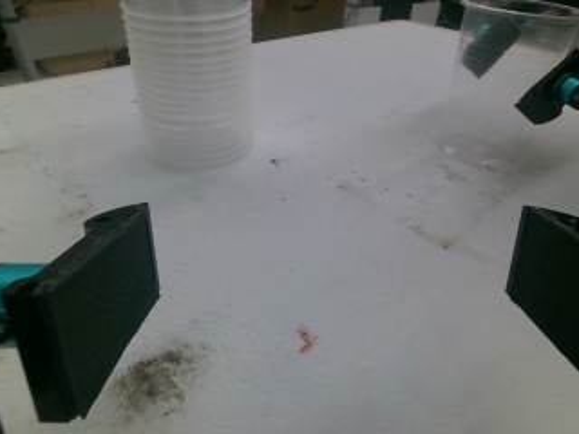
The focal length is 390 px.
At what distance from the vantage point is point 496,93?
245 millimetres

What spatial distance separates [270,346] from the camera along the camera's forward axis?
5.78 inches

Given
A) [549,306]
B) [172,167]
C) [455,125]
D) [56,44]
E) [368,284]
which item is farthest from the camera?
[56,44]

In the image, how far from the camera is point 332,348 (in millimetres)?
147

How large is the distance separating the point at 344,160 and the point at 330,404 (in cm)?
17.0

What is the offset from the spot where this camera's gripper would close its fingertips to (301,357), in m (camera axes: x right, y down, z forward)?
(-0.007, 0.044, 0.031)

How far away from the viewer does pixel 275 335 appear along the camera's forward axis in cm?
15.1

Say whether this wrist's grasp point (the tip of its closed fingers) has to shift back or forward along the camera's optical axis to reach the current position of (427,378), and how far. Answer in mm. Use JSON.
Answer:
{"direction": "forward", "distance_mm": 25}

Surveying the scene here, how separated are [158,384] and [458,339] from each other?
0.11m

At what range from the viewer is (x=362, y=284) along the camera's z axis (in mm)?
174

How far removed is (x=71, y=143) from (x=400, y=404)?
0.844 ft

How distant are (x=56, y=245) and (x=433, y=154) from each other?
0.779ft

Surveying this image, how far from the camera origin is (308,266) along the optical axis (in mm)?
181

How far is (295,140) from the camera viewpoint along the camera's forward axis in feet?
0.93

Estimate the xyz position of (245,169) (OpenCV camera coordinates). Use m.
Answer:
(-0.028, -0.030, 0.249)

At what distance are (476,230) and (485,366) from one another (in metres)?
0.09

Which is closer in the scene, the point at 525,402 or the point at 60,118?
the point at 525,402

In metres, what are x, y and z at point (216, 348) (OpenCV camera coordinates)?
(-0.027, 0.049, 0.146)

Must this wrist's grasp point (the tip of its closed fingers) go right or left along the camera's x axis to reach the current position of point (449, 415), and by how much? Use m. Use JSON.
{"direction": "right", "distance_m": 0.041}

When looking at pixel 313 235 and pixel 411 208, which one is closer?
pixel 313 235

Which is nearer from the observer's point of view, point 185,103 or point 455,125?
point 185,103

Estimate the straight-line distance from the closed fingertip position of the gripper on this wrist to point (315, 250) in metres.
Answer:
0.08

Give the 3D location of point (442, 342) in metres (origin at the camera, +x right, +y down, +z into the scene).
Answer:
(0.059, 0.049, 0.151)

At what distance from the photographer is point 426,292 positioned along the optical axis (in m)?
0.17

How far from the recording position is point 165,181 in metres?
0.23

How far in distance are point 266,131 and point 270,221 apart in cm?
11.1

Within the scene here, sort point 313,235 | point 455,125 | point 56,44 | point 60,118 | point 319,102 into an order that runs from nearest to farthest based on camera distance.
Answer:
point 313,235
point 455,125
point 60,118
point 319,102
point 56,44
